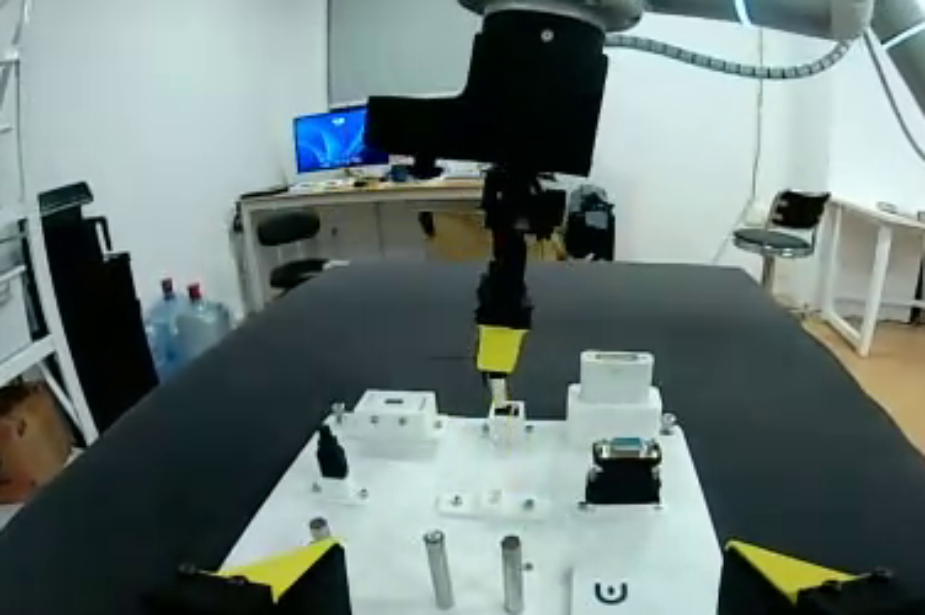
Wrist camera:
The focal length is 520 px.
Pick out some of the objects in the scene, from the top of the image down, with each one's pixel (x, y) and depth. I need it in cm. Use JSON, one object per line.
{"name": "computer monitor", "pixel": [335, 141], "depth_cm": 274.7}
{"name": "black stool", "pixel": [276, 230], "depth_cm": 206.8}
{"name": "white desk", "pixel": [254, 269], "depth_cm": 252.7}
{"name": "white connector block", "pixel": [606, 377], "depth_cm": 31.7}
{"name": "white connector block", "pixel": [380, 419], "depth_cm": 33.0}
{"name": "black connector", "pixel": [330, 453], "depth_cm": 26.7}
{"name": "silver metal peg", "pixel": [434, 542], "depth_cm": 18.8}
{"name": "silver metal peg", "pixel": [512, 562], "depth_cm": 18.7}

